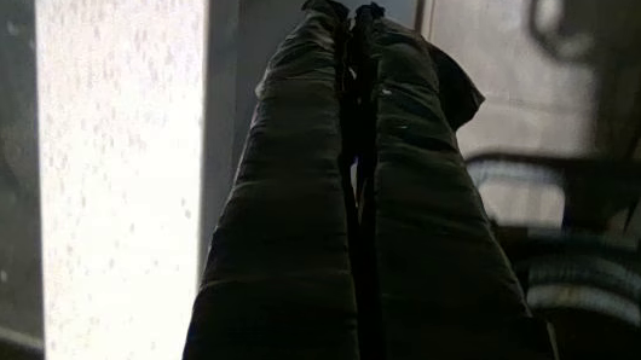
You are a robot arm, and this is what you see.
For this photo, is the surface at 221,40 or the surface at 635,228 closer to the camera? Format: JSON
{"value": "surface at 635,228"}
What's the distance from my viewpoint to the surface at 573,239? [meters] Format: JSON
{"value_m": 0.327}
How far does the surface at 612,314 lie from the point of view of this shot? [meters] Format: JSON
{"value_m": 0.301}
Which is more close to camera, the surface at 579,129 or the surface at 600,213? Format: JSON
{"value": "surface at 600,213"}
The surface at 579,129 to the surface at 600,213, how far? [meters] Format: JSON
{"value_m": 1.074}
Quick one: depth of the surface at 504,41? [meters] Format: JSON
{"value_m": 1.305}
